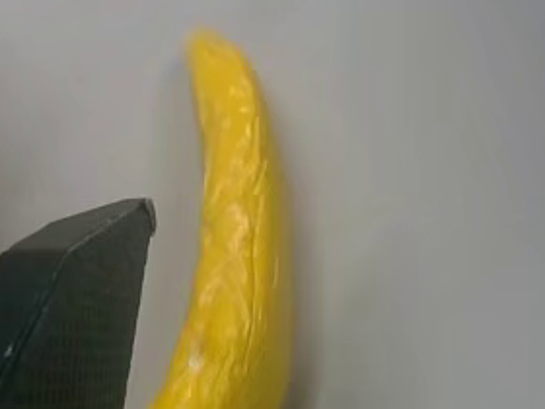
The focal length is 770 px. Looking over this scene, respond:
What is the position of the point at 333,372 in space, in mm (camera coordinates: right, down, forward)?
(14, 38, 173)

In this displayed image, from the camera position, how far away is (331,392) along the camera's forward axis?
17.1cm

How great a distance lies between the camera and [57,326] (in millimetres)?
72

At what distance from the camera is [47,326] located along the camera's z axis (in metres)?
0.069

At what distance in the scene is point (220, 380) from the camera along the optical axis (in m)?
0.145

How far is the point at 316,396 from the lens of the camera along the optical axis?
0.560 ft

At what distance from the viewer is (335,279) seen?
186mm

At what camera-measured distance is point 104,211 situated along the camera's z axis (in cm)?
9.7

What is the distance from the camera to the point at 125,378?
0.092m

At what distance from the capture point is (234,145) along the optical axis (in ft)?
0.588

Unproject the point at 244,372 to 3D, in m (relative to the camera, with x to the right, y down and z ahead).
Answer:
(-0.005, 0.032, 0.148)
